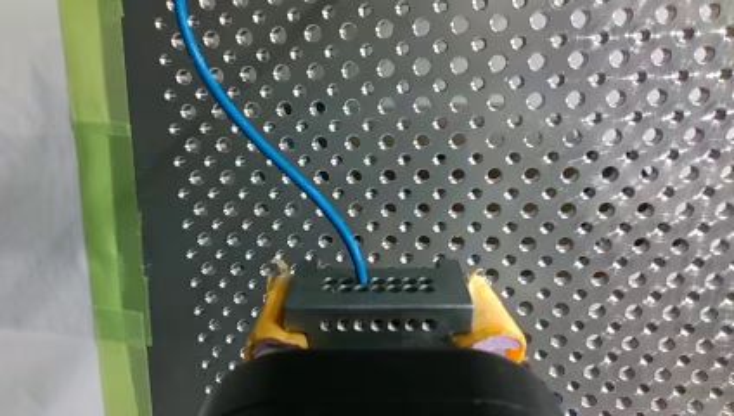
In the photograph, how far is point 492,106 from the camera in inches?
11.28

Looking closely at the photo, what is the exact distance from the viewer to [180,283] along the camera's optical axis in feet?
1.145

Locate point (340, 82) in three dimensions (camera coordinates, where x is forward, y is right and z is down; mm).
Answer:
(294, -16, -79)

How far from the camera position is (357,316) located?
0.366ft

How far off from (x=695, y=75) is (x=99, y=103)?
336mm

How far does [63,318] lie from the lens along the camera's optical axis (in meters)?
0.378

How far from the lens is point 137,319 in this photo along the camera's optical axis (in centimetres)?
36.3

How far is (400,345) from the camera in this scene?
11.3cm

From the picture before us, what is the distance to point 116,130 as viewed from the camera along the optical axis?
32.6 cm

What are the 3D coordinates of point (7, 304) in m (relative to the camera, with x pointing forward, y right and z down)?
(0.387, -0.268, 0.060)

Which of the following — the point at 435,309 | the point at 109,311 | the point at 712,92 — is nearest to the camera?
the point at 435,309

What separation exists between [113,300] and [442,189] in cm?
23.8

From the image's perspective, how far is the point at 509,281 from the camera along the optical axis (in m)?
0.310

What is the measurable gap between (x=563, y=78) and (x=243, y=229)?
0.206 m

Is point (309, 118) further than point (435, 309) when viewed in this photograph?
Yes

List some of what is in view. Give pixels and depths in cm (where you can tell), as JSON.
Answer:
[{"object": "blue cable", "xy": [260, 137]}, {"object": "black connector", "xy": [378, 300], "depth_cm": 11.3}]

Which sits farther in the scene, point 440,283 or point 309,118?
point 309,118

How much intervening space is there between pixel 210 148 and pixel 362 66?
0.106 m
